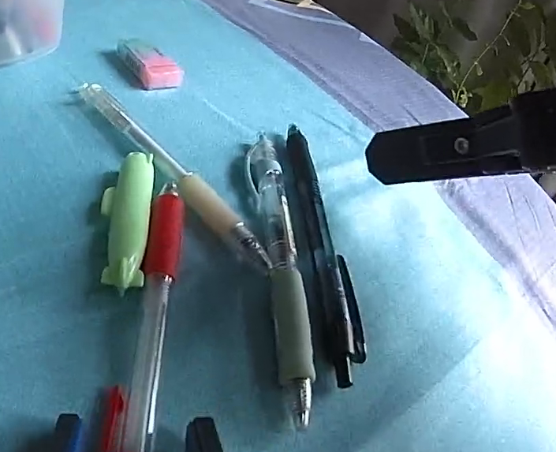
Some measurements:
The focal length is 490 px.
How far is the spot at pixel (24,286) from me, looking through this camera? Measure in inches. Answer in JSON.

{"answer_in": 5.4}

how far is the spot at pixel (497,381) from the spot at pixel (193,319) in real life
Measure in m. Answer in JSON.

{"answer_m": 0.130}

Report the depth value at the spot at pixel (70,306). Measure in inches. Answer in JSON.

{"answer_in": 5.4}

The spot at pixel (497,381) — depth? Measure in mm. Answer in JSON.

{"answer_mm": 183}

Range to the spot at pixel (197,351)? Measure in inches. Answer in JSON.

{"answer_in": 5.6}

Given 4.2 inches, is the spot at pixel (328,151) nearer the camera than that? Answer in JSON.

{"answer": false}

